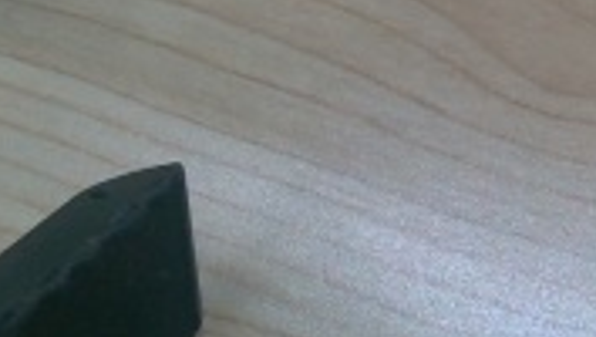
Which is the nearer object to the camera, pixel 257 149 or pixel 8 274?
pixel 8 274

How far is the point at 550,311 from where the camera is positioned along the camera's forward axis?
9.7 cm

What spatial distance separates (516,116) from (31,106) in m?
0.077

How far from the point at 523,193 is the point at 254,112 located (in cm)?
4.4

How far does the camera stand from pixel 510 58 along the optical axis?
0.115 m

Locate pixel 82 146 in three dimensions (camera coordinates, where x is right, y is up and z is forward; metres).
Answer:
(-0.032, 0.003, 0.123)

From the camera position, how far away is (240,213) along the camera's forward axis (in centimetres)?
11.3

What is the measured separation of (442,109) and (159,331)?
57mm

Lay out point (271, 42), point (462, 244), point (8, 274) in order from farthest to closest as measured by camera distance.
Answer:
point (271, 42) → point (462, 244) → point (8, 274)

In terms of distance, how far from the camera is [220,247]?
11.2 centimetres

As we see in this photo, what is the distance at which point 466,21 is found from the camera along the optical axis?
12.0 centimetres

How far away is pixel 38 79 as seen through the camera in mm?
131

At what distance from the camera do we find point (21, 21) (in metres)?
0.136

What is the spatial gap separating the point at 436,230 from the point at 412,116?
19 mm

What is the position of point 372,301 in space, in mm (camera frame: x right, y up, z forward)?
(11, -19, 104)

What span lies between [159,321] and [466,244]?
4.6 centimetres

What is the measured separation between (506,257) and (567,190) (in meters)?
0.014

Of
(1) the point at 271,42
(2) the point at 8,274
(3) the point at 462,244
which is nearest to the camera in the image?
(2) the point at 8,274

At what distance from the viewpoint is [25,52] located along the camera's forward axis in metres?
0.133

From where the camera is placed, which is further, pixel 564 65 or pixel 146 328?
pixel 564 65

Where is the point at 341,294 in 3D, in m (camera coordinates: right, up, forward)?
(0.007, -0.018, 0.105)

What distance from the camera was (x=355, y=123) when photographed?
116mm
